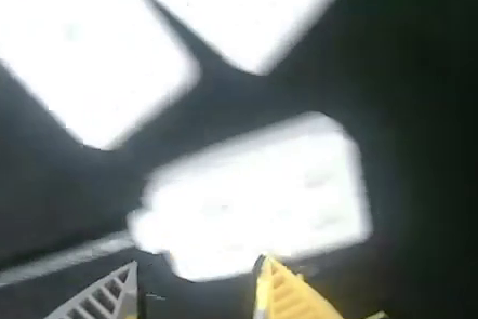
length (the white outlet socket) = 66 mm
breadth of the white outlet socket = 35 mm
